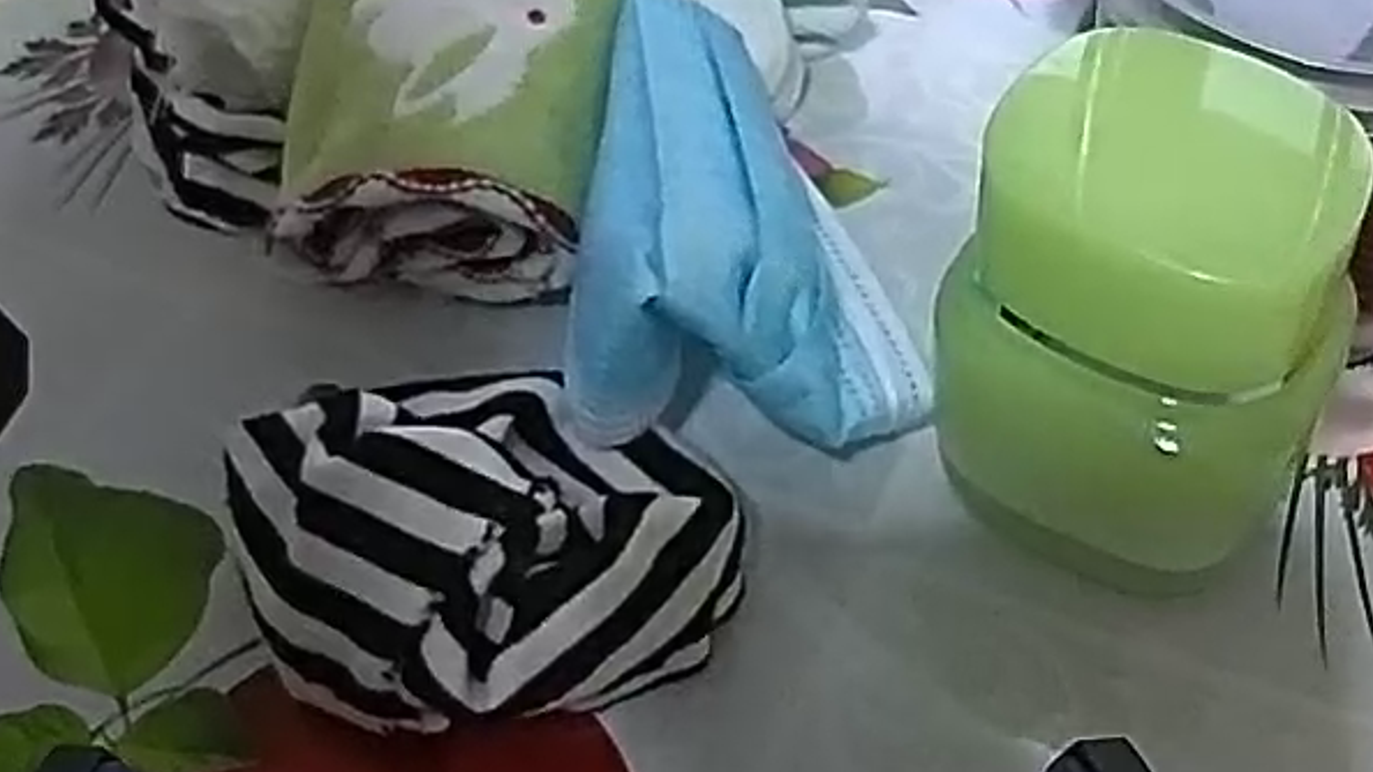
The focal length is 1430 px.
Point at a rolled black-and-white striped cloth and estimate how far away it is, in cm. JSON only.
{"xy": [484, 553], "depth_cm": 17.0}
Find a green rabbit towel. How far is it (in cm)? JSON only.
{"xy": [454, 15], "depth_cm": 23.2}
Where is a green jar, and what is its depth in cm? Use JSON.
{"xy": [1147, 313], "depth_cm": 15.3}
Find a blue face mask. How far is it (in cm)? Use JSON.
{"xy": [724, 246], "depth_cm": 18.5}
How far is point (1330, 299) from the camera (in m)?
0.15
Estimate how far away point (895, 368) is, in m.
0.21
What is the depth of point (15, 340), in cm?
17.1
